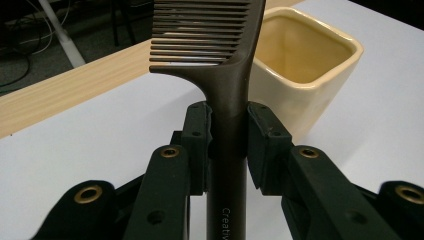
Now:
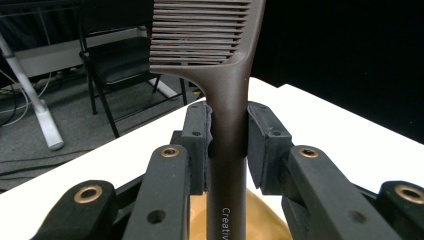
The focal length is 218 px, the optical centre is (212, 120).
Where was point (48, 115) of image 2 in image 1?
[72, 45]
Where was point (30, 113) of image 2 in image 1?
[55, 43]
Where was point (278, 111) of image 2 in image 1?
[318, 16]
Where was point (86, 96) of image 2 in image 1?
[106, 28]
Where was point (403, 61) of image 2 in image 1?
out of view
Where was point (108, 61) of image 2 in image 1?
out of view
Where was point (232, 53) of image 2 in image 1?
moved
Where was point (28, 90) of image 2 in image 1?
[51, 17]
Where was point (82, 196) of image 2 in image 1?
on the gripper
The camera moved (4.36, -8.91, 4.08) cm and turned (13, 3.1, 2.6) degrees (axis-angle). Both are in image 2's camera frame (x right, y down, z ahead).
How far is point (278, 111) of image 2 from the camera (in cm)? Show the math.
Match in image 1: (318, 16)
Lens distortion: small
With the camera's turn undone = (318, 16) rotated by (-13, -3.1, -2.6) degrees = (293, 69)
Parallax in y = 69 - 111 = -42 px
Pixels from centre = 69 - 120 = -51 px
Depth = (focal length × move down - pixels from centre × move ahead) / parallax = (218 × (-8.91) - (-51) × 4.08) / (-42) = (-1942.38 - (-208.08)) / (-42) = -1734.3 / (-42) = 41.3 cm
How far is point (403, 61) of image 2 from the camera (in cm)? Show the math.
Match in image 1: out of view, so can't triangulate
Depth ≈ 74.3 cm
